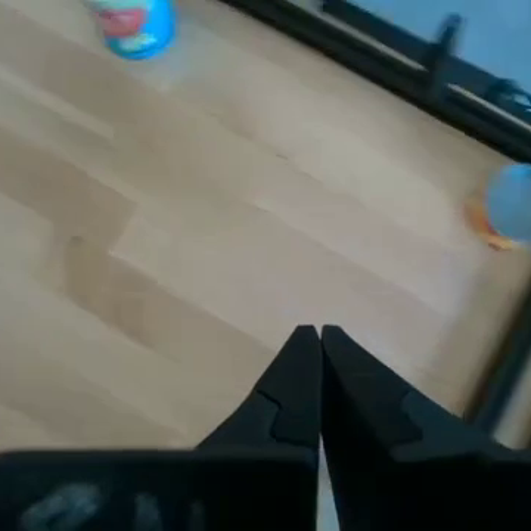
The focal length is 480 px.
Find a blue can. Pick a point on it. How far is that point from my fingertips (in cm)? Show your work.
Where the fingertips would meet: pixel (323, 347), depth ≈ 10.9 cm
Blue can: pixel (136, 21), depth ≈ 36.8 cm
Forward = object depth - fingertip depth = 36.8 - 10.9 = 25.9 cm
Right of the fingertips ≈ -11.9 cm
Down from the fingertips ≈ -20.8 cm
Distance = √(forward² + right² + down²) = √(25.9² + (-11.9)² + (-20.8)²) = 35.3 cm
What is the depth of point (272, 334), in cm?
38.5
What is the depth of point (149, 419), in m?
0.374
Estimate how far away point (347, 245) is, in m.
0.396
